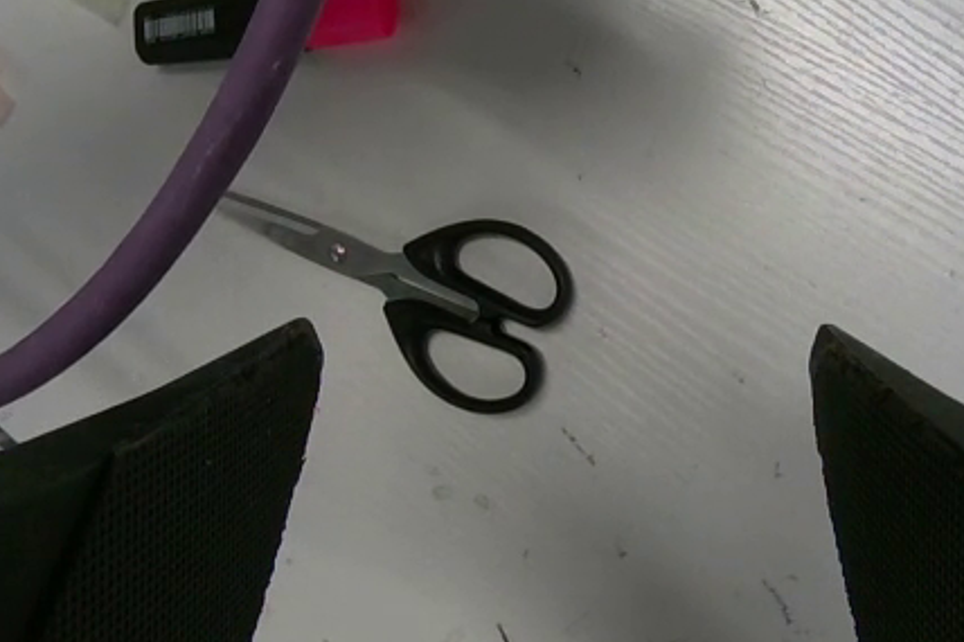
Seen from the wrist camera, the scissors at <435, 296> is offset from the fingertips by 2 inches to the left.
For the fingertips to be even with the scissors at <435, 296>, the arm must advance 4 inches.
